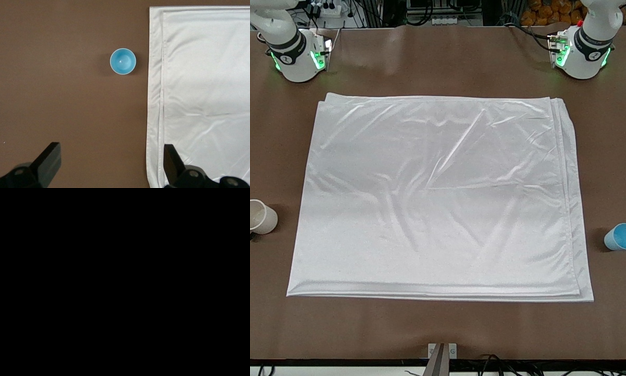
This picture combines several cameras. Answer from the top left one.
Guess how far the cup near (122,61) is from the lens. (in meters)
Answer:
Approximately 0.595 meters.
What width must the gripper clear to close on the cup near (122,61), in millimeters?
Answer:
Just about 87 millimeters.
